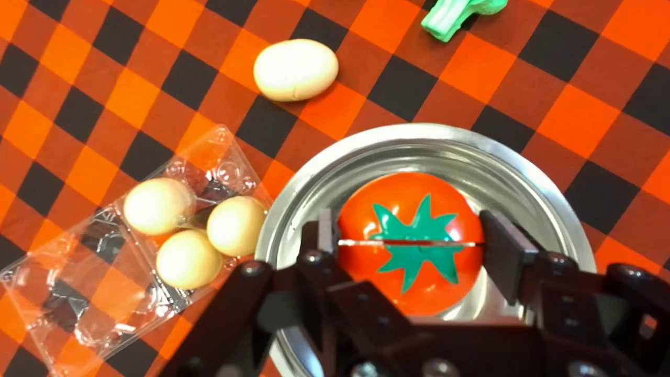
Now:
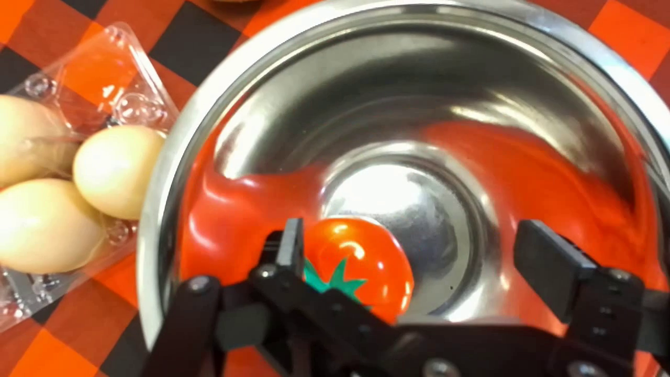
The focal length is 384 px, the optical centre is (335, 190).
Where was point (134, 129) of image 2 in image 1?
[242, 200]
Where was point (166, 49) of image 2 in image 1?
[246, 130]
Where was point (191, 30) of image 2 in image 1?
[263, 116]
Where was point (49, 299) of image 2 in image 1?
[190, 303]
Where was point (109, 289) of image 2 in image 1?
hidden
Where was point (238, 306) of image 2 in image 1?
on the gripper
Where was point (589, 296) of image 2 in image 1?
on the gripper
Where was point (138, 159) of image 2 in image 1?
[244, 221]
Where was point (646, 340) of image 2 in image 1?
on the gripper
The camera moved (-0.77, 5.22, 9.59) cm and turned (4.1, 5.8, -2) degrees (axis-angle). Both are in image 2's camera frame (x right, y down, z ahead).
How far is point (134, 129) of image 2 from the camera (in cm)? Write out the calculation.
In image 1: (242, 200)
Lens distortion: small
With the camera's turn undone = (242, 200) rotated by (-4.1, -5.8, 2) degrees = (198, 224)
Disparity in y = 224 - 129 = 95 px
Pixels from centre = 224 - 190 = 34 px
Depth = (focal length * move down - pixels from centre * move ahead) / disparity = (384 * 5.22 - 34 * 9.59) / 95 = (2004.48 - 326.06) / 95 = 1678.42 / 95 = 17.7 cm
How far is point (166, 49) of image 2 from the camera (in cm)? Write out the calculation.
In image 1: (246, 130)
Lens distortion: small
With the camera's turn undone = (246, 130) rotated by (-4.1, -5.8, 2) degrees = (207, 153)
Disparity in y = 153 - 49 = 104 px
Pixels from centre = 153 - 190 = -37 px
Depth = (focal length * move down - pixels from centre * move ahead) / disparity = (384 * 5.22 - (-37) * 9.59) / 104 = (2004.48 - (-354.83)) / 104 = 2359.31 / 104 = 22.7 cm
